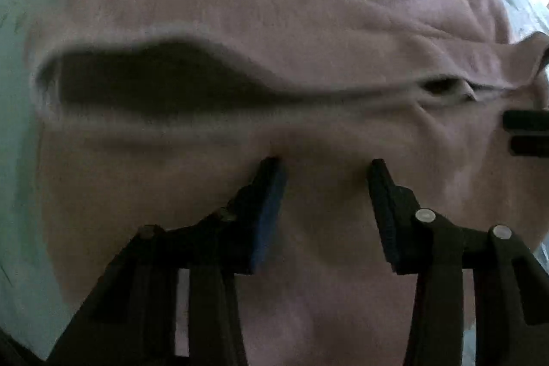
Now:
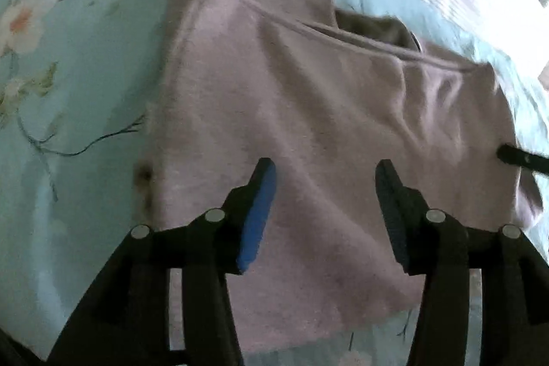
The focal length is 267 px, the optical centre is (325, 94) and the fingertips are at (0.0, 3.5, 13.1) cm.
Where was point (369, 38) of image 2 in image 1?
out of view
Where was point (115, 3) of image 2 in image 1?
[23, 12]
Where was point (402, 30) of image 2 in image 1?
out of view
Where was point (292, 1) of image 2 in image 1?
out of view
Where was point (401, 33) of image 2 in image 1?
out of view
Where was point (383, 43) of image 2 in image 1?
out of view
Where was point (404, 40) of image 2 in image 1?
out of view
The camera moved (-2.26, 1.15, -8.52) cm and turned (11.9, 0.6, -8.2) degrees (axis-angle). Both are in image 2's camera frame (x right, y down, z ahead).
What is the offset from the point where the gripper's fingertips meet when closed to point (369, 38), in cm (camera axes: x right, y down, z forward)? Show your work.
In image 1: out of view, so can't triangulate
Estimated depth ≈ 31.5 cm
Right of the camera ≈ 5.4 cm
Down from the camera ≈ -6.9 cm
From the fingertips = (right, down, depth) - fingertips = (5.4, -6.9, 31.5) - (0.0, 3.5, 13.1) = (5.4, -10.4, 18.4) cm
Between the fingers? no
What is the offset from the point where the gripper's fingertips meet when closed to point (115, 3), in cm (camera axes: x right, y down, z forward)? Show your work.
In image 1: (23, 12)
Lens distortion: too large to triangulate
Estimated depth ≈ 18.4 cm
Right of the camera ≈ -20.0 cm
Down from the camera ≈ -8.7 cm
From the fingertips = (right, down, depth) - fingertips = (-20.0, -8.7, 18.4) - (0.0, 3.5, 13.1) = (-20.0, -12.2, 5.3) cm
Between the fingers? no
